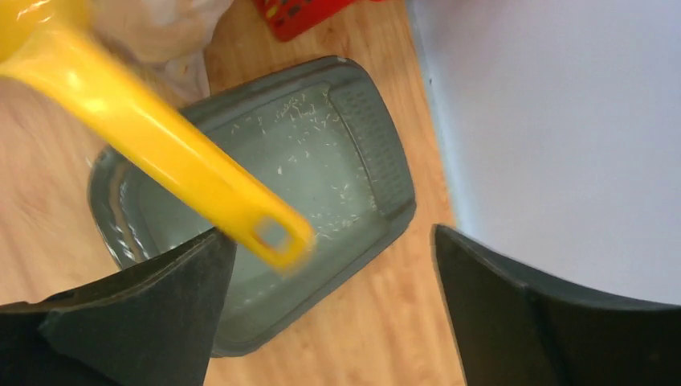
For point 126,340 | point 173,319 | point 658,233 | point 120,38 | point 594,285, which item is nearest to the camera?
point 126,340

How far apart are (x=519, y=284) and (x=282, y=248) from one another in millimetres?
86

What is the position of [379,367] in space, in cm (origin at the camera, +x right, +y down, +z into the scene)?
(6.9, 28.5, 55.6)

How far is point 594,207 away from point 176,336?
21.07 inches

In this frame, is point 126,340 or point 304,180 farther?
point 304,180

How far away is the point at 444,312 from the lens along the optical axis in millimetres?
629

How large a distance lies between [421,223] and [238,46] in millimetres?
396

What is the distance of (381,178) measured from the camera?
1.527ft

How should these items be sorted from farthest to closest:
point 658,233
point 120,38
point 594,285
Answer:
point 594,285, point 658,233, point 120,38

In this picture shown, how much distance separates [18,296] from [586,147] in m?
0.667

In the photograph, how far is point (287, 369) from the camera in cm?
47.7

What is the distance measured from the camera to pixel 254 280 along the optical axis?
449 mm

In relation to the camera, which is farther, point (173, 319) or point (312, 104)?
point (312, 104)

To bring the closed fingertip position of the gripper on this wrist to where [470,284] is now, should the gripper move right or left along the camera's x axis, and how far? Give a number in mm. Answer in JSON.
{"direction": "right", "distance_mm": 49}

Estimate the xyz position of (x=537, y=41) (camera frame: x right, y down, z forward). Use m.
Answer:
(0.267, -0.199, 0.455)

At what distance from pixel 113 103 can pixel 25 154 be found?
0.328 metres

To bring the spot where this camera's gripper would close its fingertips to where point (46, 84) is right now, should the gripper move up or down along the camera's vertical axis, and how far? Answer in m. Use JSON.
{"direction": "up", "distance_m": 0.050}

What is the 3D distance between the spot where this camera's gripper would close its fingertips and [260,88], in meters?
0.254

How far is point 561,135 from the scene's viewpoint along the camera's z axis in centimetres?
46.6

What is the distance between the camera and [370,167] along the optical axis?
460 millimetres

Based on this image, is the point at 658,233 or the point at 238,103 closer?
the point at 238,103

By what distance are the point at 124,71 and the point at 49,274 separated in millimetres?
344

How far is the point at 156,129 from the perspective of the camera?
0.112m

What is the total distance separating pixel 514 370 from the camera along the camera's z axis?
0.084 m

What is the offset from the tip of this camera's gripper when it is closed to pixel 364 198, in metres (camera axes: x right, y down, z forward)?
(0.047, -0.007, 0.381)

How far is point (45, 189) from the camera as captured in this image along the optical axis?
34.3cm

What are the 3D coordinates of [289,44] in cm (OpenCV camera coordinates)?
(-6.5, -19.9, 46.8)
